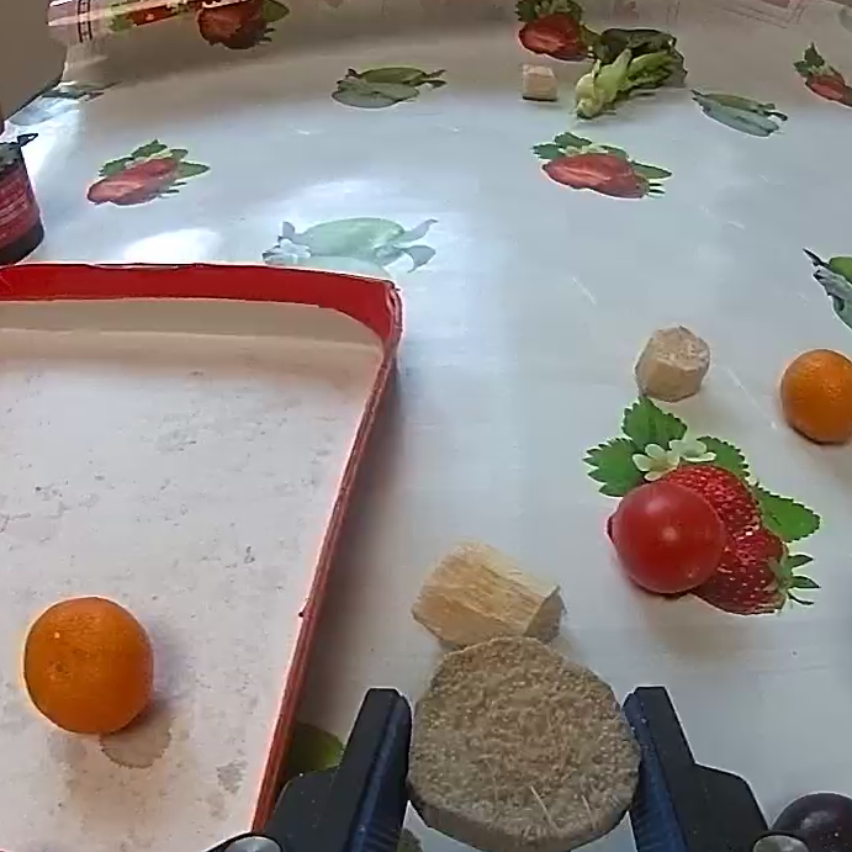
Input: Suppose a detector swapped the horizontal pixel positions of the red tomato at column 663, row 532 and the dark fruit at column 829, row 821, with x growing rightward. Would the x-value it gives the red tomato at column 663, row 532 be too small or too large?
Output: too large
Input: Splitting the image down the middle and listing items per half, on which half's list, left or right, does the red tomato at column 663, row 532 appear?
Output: right
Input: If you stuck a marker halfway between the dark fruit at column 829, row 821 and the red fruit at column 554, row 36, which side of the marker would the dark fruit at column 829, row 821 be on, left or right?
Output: right
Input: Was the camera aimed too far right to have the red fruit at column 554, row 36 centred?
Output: no
